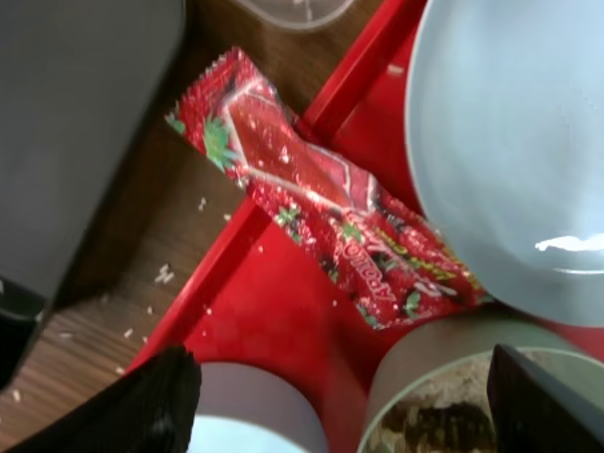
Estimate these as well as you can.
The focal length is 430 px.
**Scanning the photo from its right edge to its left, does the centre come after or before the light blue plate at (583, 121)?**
after

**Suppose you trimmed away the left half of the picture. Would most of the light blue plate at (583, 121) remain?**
yes

